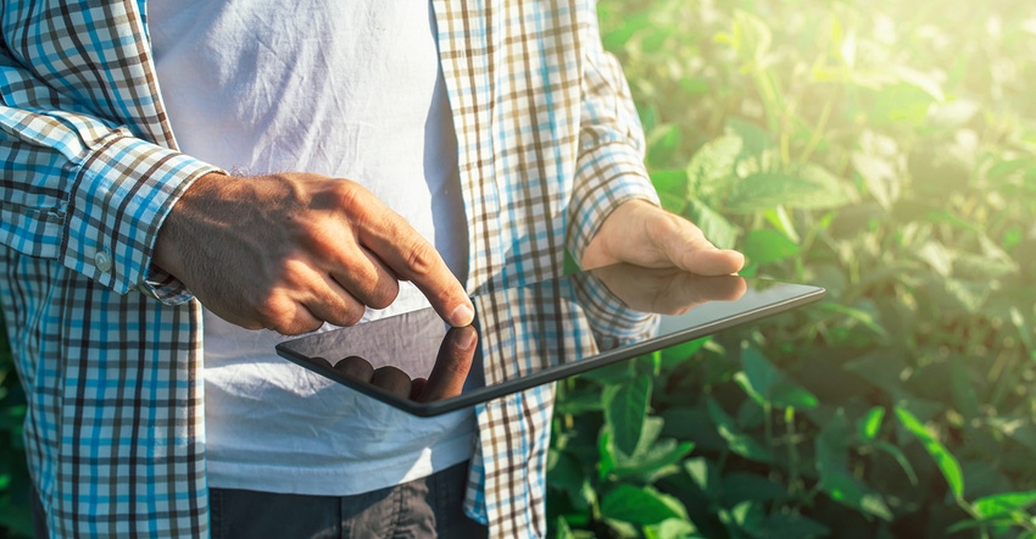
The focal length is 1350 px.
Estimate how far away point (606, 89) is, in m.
0.755
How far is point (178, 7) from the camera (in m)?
0.617
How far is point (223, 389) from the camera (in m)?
0.648
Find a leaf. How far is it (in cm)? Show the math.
Pixel: (768, 193)
Edge pixels: (727, 199), (819, 185)
Size in pixels = √((819 - 727)² + (199 - 185)²) = 93 px
Physical size ≈ 5.6 cm
Depth = focal length × physical size / size in pixels = 1350 × 5.6 / 93 = 81.3 cm
